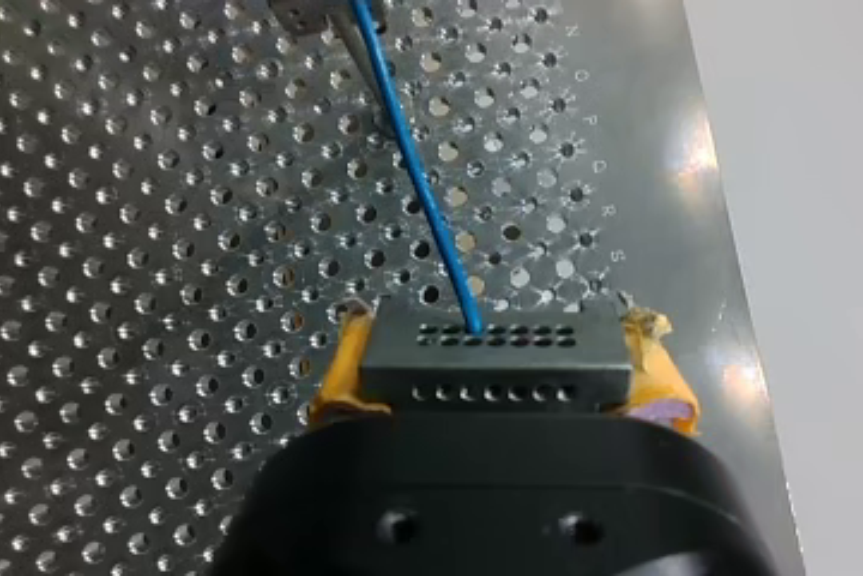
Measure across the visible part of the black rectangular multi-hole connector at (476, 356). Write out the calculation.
Actual size ≈ 4.1 cm
Edge pixels: (365, 355), (629, 358)
Size in the image = √((629 − 365)² + (358 − 355)²) = 264 px
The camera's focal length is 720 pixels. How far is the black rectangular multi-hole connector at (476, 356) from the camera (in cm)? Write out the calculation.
Depth = focal length × actual size ÷ size in the image = 720 × 4.1 ÷ 264 = 11.2 cm
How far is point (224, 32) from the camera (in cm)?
33.5
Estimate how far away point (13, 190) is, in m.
0.319
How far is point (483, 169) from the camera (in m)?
0.323
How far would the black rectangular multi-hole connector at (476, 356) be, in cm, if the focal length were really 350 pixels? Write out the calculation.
Depth = focal length × actual size ÷ size in the image = 350 × 4.1 ÷ 264 = 5.4 cm
